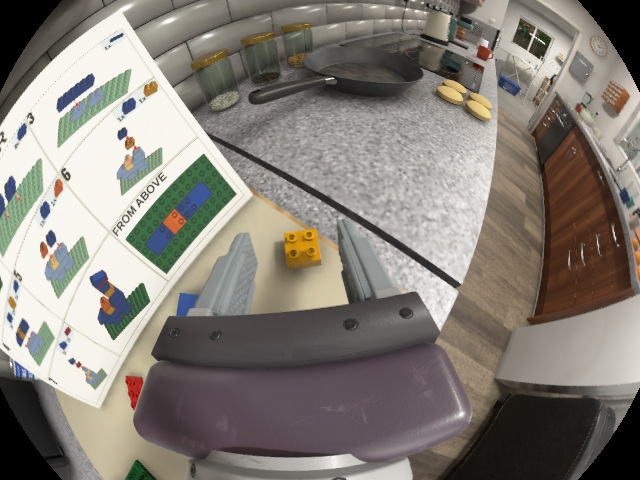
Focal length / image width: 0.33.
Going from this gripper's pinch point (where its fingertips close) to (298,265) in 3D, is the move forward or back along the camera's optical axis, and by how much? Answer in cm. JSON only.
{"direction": "forward", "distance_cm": 4.5}

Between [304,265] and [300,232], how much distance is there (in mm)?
32

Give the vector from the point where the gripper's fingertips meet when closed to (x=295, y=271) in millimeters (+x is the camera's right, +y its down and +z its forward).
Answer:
(-6, 29, 53)

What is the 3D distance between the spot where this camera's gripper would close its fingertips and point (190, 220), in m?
0.130

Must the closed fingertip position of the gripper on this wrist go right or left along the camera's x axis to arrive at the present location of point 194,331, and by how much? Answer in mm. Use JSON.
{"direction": "left", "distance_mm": 25}

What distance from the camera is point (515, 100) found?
233.8 cm

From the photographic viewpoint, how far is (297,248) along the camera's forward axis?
0.195 meters

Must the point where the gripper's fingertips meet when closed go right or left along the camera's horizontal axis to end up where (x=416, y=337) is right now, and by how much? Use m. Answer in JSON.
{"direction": "right", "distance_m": 0.045}

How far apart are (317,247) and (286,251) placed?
0.029m

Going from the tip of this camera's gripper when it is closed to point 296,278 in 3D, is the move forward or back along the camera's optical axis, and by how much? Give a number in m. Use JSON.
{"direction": "forward", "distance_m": 0.050}

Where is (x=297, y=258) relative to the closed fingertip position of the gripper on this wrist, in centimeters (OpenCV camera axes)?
(-0.2, 1.5, 3.8)

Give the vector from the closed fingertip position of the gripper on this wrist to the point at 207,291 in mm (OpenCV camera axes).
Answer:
(-36, 23, -62)

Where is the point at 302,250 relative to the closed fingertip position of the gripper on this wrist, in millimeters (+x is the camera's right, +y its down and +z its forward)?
(2, 8, 41)

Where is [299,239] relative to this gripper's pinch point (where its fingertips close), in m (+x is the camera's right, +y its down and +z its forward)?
(-0.001, -0.002, 0.046)

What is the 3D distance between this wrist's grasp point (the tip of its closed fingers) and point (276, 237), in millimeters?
75

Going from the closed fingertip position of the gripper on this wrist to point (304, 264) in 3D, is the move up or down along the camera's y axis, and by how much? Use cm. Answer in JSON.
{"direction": "down", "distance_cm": 2.1}

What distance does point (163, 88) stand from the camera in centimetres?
13.1

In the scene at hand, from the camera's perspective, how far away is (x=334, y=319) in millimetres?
61

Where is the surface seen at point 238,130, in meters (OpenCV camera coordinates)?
(-0.145, -0.195, 0.324)
